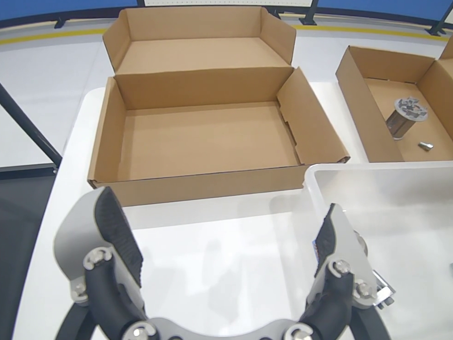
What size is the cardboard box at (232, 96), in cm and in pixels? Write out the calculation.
Real span ~ 31.4 cm
Endpoints: (102, 110), (310, 89)
Span in pixels = sqrt((310 - 102)**2 + (110 - 89)**2) = 209 px
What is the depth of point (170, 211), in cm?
30.9
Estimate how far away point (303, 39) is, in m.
1.60
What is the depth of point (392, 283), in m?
0.27
